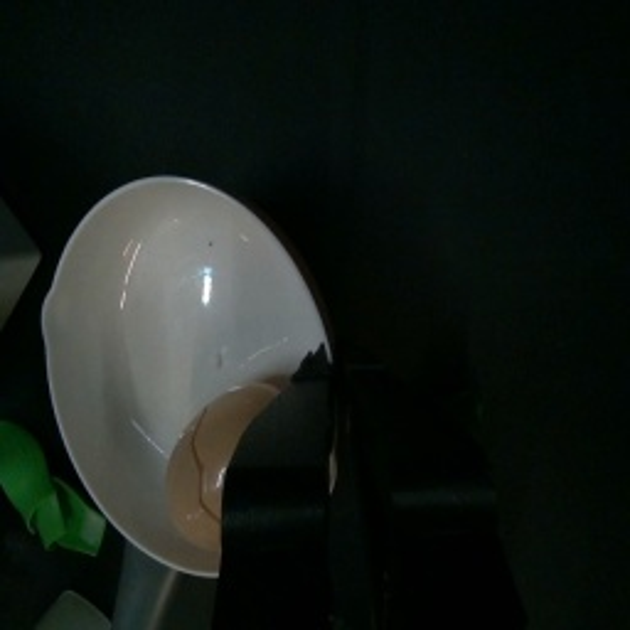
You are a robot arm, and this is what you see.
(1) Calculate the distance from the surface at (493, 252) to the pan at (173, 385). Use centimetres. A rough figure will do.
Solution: 13
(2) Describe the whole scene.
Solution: A large, round vessel with a glossy white interior sits against a very dark background, with a smaller tan, rounded item inside it. Black gripper fingers reach in from the bottom of the view. A bright green object lies at the left edge, with parts of other pale or grey items nearby.
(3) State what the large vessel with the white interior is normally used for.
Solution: Holding or cooking food
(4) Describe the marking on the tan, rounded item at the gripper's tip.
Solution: A dark, wavy line
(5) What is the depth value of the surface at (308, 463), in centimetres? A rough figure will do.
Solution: 8
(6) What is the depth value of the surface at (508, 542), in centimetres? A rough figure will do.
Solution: 16
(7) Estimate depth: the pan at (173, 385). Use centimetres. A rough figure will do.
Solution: 16
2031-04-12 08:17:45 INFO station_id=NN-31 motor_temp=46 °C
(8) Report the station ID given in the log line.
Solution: The station ID is NN-31.
